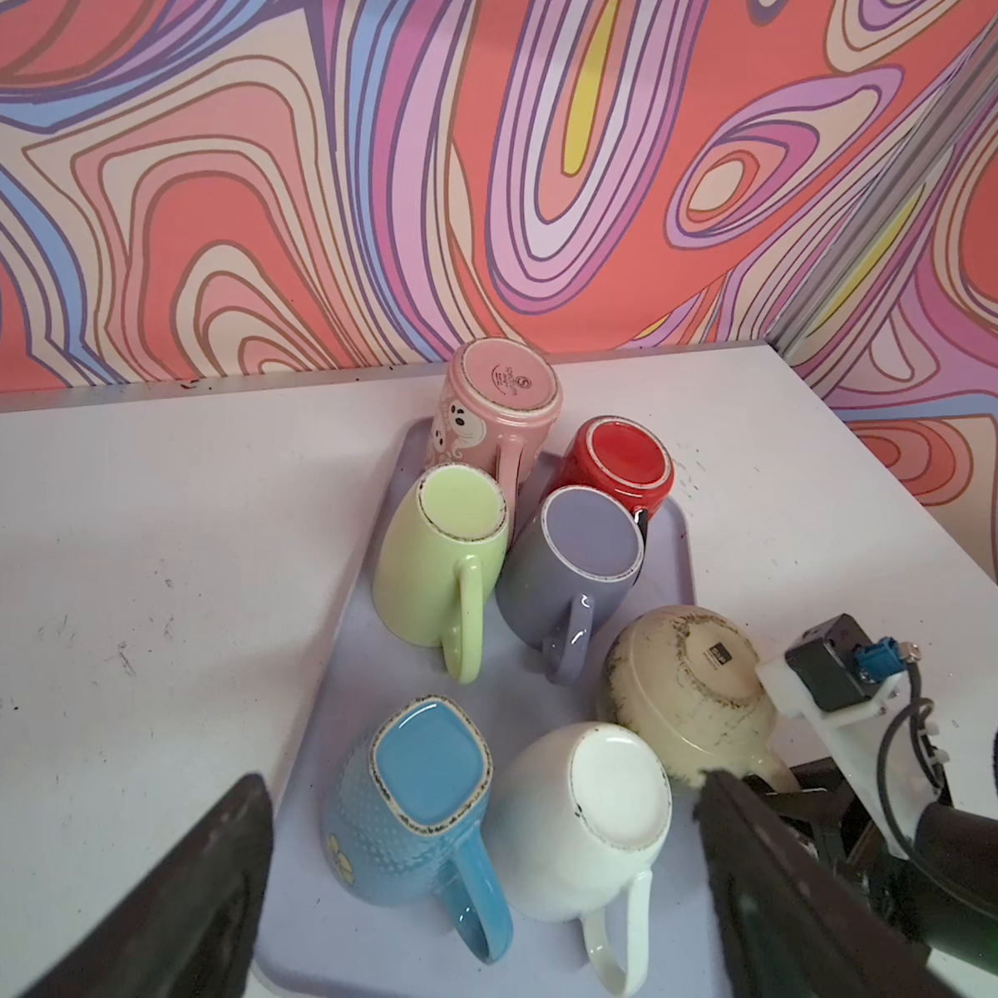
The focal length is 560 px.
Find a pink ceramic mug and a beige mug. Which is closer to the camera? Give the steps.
Pink ceramic mug: pixel (500, 403), depth: about 37.8 cm
Beige mug: pixel (683, 691), depth: about 32.1 cm
Comparison: 32.1 < 37.8
Closer to the camera: beige mug
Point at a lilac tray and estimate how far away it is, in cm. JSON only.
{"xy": [333, 944], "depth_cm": 27.9}
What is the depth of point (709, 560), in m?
0.51
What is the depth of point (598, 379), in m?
0.63
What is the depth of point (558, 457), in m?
0.53
